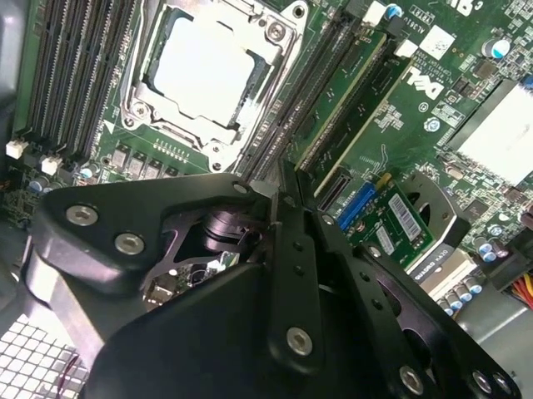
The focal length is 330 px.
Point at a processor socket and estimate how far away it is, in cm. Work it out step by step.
Pixel: (215, 61)
Edge pixels: (152, 33), (275, 95)
Apparent span = sqrt((275 - 152)**2 + (95 - 33)**2) = 138 px
Actual span ~ 6.8 cm
Depth = focal length * actual span / apparent span = 330 * 6.8 / 138 = 16.3 cm
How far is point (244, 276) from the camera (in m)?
0.085
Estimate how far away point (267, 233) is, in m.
0.106
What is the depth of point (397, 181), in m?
0.196
